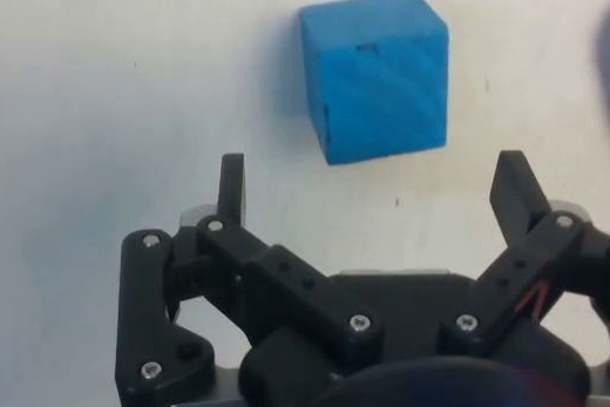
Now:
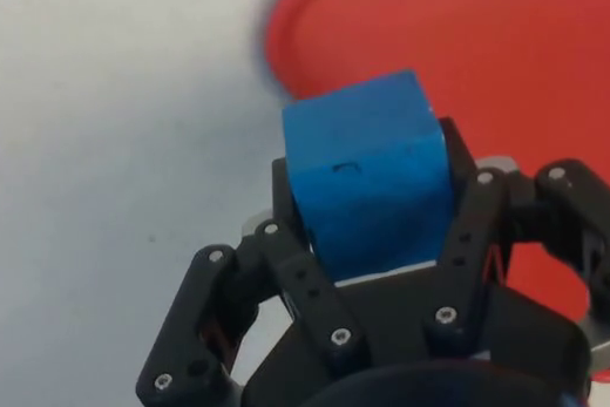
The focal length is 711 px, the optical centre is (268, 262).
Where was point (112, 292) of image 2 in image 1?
[329, 252]
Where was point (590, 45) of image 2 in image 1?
out of view
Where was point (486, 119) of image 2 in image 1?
out of view
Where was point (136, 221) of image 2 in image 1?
[394, 182]
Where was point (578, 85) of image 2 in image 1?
out of view
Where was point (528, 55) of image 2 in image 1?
out of view
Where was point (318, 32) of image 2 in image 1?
out of view
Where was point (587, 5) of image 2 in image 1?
out of view
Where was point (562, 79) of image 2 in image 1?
out of view
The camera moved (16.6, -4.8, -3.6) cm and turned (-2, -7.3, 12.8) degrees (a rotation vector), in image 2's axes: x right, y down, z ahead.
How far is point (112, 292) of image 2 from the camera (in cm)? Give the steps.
Same point in image 1: (329, 252)
Lens distortion: small
With the camera's turn undone = (329, 252) rotated by (2, 7.3, -12.8) degrees = (415, 203)
Shift in x = 415 - 112 = 303 px
Pixels from centre = 415 - 268 = 147 px
Depth = (focal length * move right - pixels from centre * move ahead) / shift = (711 * 16.6 - 147 * (-3.6)) / 303 = (11802.6 - (-529.2)) / 303 = 12331.8 / 303 = 40.7 cm
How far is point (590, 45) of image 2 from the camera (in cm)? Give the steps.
Same point in image 1: out of view, so can't triangulate
Depth by eye ~ 34.8 cm
